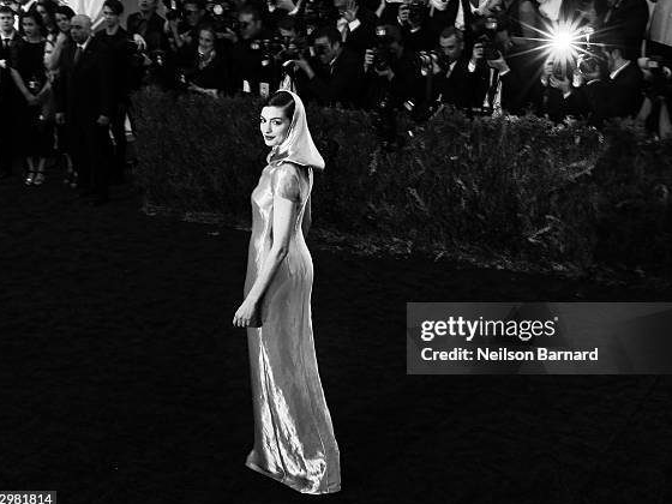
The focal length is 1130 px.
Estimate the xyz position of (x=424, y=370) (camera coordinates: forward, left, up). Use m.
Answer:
(7.53, -0.59, -0.79)

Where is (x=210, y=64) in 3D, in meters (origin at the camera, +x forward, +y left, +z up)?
(12.75, 1.42, 2.13)

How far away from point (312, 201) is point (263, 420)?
5.82 m

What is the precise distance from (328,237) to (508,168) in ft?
6.92

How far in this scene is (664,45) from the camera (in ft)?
36.1

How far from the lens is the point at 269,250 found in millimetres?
5185

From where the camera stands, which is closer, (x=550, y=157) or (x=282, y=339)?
(x=282, y=339)

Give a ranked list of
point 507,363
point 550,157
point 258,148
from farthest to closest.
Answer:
1. point 258,148
2. point 550,157
3. point 507,363

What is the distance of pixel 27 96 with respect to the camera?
570 inches

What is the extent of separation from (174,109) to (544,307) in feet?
17.8

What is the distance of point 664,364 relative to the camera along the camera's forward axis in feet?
24.8

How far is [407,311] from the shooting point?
8796 mm

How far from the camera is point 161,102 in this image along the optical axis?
41.6 feet

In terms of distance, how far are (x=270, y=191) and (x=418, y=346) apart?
3110 mm

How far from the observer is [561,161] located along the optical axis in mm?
9607

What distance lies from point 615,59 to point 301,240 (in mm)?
5886

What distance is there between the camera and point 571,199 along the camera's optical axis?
959 cm

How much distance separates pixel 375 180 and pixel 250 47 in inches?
107

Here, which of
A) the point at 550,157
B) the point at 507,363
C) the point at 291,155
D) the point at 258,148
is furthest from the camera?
the point at 258,148

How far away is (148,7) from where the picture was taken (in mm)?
14807

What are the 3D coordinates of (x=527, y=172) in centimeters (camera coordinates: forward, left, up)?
(979, -166, 69)

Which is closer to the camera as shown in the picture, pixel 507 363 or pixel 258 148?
pixel 507 363
